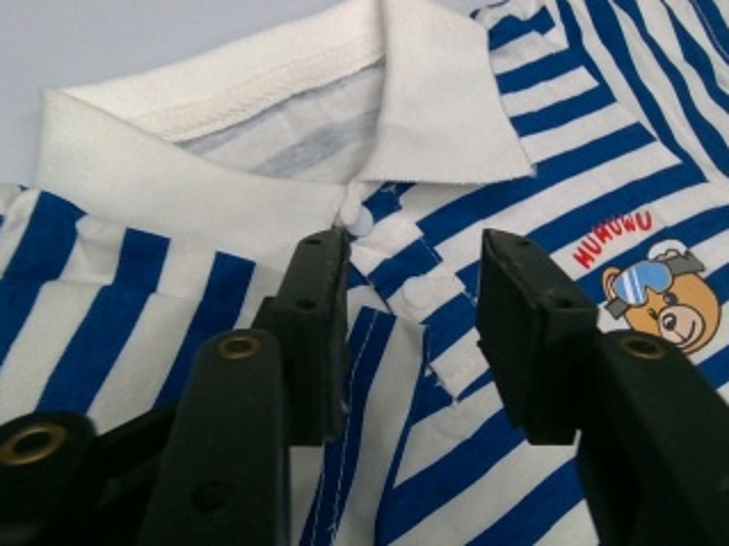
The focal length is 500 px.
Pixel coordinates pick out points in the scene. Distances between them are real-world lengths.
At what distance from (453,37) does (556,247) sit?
0.08m

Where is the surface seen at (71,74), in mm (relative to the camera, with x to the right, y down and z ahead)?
(-85, -58, 146)

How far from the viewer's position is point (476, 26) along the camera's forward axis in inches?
6.50

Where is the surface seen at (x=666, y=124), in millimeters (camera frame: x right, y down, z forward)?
(111, -55, 178)

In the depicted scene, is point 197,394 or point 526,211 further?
point 526,211

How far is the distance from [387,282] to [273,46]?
0.08m

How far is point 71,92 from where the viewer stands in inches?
5.16

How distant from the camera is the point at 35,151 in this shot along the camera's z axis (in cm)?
13.5

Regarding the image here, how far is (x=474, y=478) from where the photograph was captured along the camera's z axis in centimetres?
11.8

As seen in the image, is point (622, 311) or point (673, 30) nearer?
point (622, 311)

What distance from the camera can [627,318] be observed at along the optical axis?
142mm

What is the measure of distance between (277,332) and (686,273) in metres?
0.14

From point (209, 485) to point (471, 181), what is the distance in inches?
4.30

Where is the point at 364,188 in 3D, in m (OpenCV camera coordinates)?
(0.000, -0.023, 0.133)

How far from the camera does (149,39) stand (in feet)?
0.51

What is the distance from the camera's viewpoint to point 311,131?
14.7cm

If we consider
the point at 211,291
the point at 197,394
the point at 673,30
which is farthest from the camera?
the point at 673,30

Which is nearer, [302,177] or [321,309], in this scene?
[321,309]

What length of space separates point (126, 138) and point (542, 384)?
11.2 centimetres

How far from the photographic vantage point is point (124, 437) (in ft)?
0.22

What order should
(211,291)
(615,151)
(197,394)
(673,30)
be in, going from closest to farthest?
(197,394) < (211,291) < (615,151) < (673,30)

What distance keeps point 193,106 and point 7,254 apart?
63 mm

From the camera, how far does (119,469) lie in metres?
0.07
